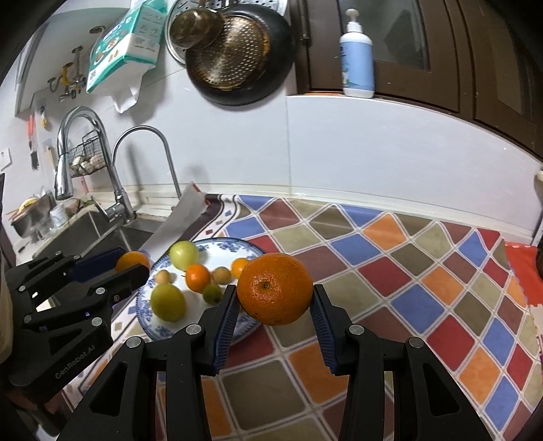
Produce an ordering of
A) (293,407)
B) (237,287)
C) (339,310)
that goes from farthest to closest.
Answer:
(293,407) → (237,287) → (339,310)

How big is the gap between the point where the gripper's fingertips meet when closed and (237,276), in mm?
174

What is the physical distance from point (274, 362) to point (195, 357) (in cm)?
16.7

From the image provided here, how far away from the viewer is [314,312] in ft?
0.337

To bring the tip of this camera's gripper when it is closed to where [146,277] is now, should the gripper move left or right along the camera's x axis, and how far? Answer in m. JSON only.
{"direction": "left", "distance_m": 0.108}

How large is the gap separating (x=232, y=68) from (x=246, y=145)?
169mm

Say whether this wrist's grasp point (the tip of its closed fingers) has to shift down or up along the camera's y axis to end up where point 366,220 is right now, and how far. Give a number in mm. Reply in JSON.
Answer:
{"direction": "up", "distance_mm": 62}

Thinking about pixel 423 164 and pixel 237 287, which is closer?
pixel 237 287

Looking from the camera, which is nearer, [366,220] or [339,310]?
[339,310]

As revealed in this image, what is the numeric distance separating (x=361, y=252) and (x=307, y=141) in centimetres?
22.6

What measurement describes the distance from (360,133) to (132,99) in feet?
1.725

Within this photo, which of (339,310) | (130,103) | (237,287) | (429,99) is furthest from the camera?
(130,103)

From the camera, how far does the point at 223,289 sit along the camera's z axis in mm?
286

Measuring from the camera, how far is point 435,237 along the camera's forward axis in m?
0.325

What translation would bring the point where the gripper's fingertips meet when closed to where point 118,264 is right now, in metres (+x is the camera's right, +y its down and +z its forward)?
(-0.137, -0.010, 0.014)

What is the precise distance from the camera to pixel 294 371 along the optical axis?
188 millimetres

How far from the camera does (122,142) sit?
1.655 ft

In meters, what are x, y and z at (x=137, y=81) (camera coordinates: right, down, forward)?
(-0.322, -0.358, 0.312)

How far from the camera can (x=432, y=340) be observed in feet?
0.604

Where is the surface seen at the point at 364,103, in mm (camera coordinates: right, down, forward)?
(157, -226, 289)

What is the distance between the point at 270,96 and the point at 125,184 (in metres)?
0.609

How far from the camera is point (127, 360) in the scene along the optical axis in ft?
0.170

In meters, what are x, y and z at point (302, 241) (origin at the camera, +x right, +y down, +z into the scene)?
(0.051, 0.014, 0.376)

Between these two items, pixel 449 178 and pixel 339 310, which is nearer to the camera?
pixel 339 310

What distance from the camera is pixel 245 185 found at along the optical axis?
46.6cm

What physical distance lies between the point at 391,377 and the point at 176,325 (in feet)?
0.881

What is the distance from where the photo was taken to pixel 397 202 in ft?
1.201
